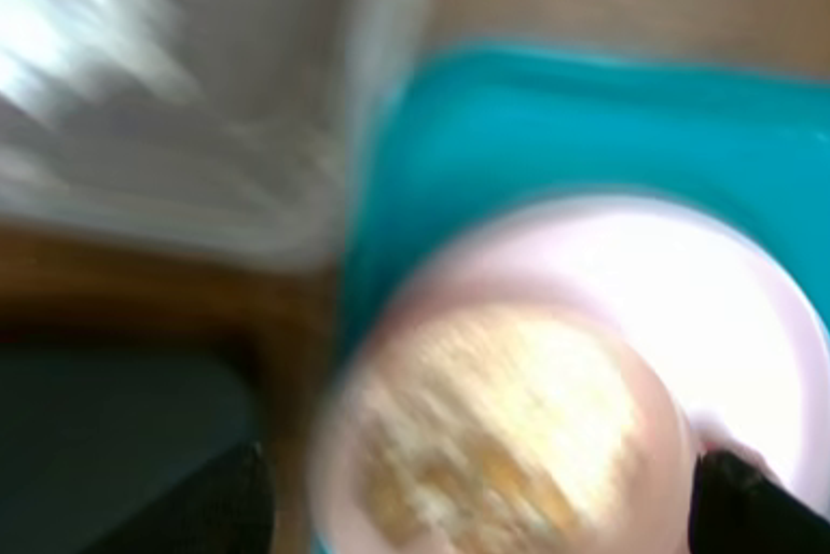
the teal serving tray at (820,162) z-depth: 10.6 inches
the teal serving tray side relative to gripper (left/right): Right
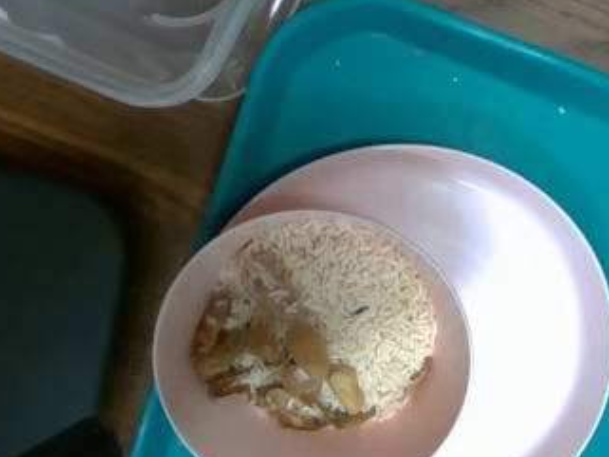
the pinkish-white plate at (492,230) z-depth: 10.5 inches
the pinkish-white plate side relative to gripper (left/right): Right
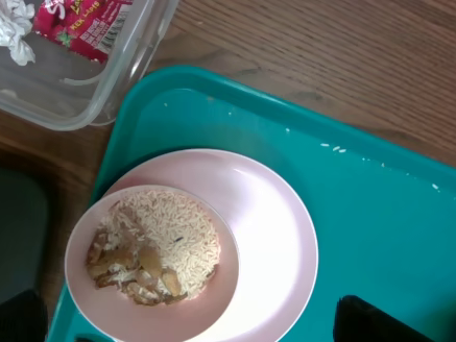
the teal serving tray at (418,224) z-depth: 11.5 inches
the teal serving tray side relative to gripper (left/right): Right
